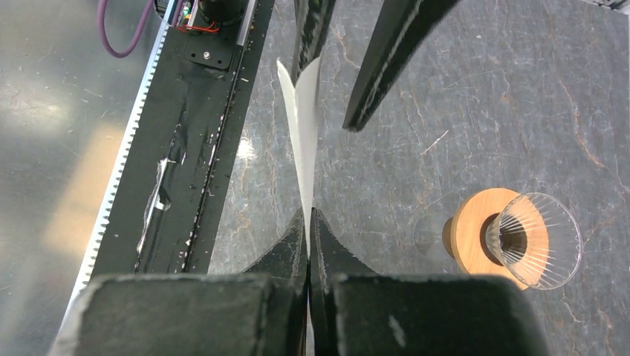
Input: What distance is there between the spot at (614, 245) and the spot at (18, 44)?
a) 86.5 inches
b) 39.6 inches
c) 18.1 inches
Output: b
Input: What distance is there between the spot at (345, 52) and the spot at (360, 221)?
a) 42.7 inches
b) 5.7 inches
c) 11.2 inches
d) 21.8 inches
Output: c
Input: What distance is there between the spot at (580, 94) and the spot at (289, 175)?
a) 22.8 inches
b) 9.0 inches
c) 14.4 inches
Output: a
